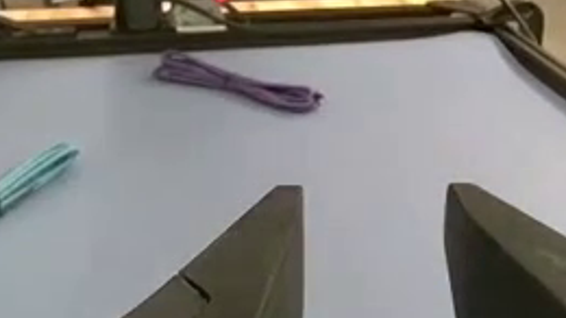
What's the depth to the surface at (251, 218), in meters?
0.094 m
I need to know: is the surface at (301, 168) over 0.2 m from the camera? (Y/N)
Y
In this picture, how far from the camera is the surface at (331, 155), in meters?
0.509 m
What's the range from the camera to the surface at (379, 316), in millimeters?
364 mm
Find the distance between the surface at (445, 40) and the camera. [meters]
0.715 m
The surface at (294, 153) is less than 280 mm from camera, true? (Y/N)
N
